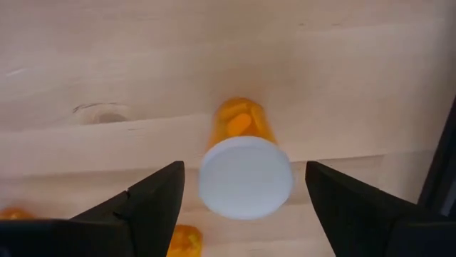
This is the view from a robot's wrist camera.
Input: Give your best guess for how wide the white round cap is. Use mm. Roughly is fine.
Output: 43
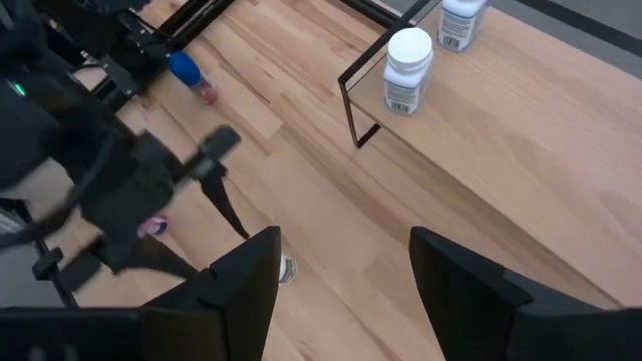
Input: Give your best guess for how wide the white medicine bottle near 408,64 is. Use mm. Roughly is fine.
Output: 41
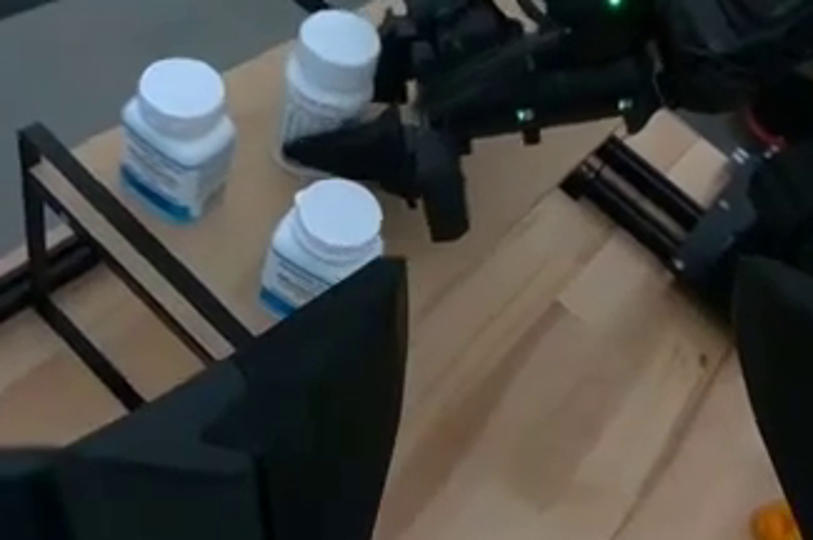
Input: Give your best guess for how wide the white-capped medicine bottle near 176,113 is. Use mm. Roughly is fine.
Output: 53
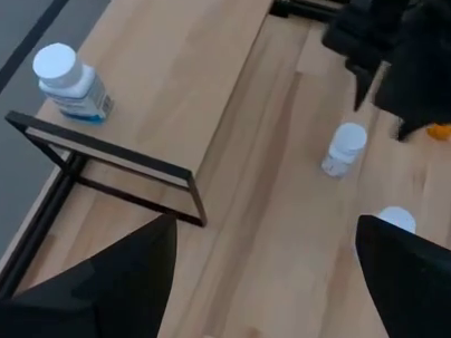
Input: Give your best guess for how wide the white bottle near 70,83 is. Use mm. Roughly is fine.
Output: 51
